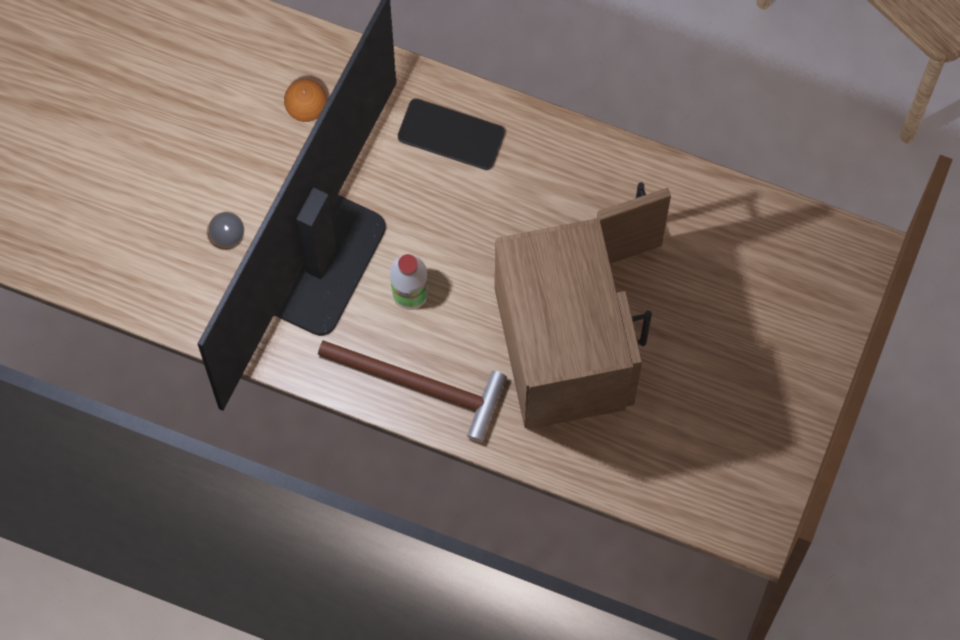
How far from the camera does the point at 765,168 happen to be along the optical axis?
19.033 ft

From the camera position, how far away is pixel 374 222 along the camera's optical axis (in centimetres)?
482.4

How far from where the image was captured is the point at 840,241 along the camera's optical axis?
482.5 cm

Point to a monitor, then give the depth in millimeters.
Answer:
(301, 227), 4570 millimeters

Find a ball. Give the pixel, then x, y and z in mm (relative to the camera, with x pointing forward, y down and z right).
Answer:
(226, 229), at (4773, -141, -394)

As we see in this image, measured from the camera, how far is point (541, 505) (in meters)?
5.620

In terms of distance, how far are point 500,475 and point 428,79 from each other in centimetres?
65.6

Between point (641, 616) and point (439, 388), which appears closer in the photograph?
point (641, 616)

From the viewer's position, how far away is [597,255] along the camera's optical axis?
4554 millimetres

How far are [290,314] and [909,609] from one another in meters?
1.432

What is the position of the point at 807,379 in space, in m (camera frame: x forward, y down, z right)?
(4.762, 0.092, 0.508)

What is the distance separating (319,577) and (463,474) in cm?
94.6

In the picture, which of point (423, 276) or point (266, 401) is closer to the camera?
point (423, 276)

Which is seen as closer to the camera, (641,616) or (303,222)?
(641,616)

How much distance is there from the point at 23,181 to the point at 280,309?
46.3 cm

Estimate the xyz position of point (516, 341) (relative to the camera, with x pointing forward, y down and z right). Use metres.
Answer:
(4.528, 0.032, 0.054)

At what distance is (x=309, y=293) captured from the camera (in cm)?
479.1

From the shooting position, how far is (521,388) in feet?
15.171

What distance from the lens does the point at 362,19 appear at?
19.313 ft
